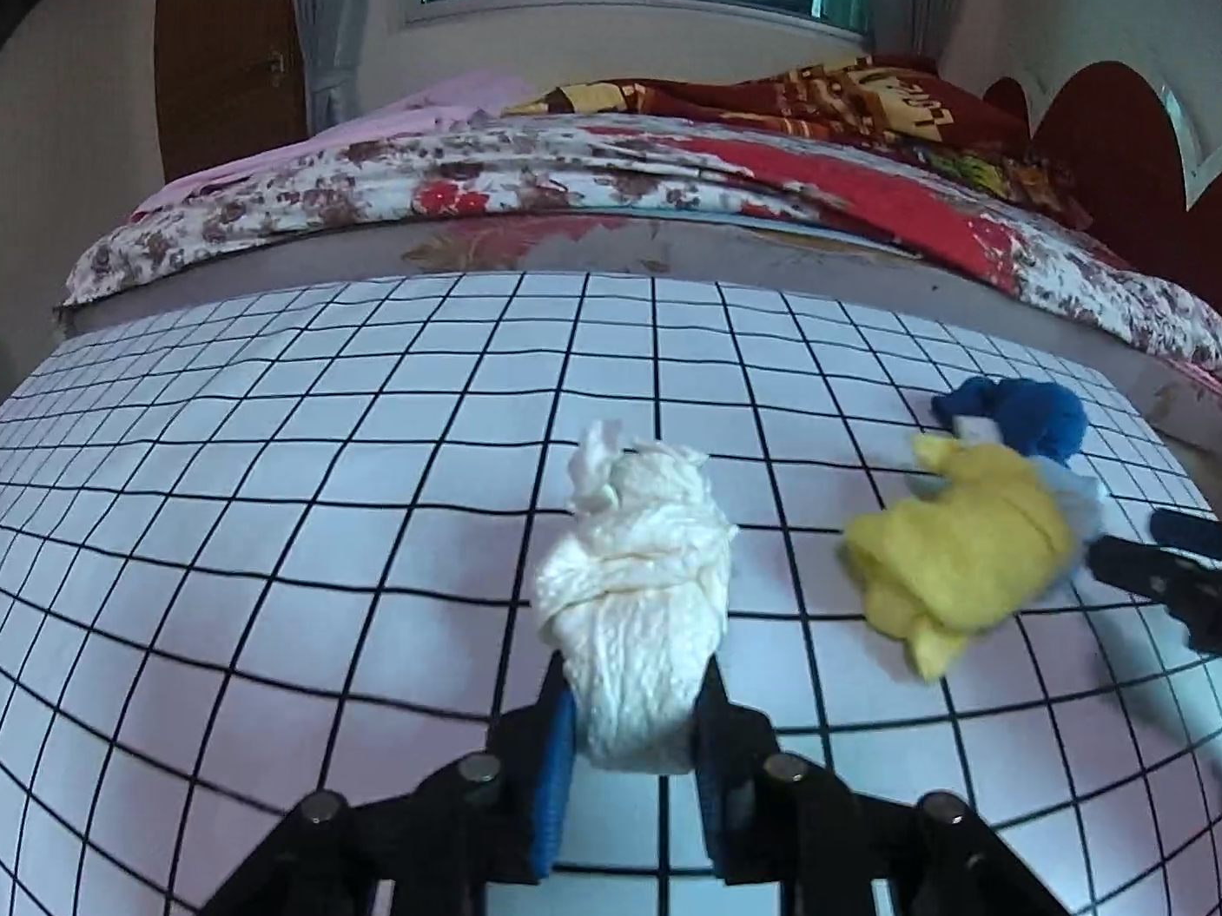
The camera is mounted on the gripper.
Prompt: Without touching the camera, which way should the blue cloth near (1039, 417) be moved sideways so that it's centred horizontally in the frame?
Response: Left.

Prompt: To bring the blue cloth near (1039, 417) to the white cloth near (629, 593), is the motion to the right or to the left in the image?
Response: Left.

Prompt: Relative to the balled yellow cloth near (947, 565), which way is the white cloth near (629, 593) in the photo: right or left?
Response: Left.

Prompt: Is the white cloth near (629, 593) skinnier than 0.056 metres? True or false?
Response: True.

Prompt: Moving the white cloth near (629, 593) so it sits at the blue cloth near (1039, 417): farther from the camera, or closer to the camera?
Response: Farther.

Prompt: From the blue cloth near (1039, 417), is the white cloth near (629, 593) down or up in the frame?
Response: Down.

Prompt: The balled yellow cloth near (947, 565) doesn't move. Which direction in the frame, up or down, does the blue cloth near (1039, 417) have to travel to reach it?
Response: Down.

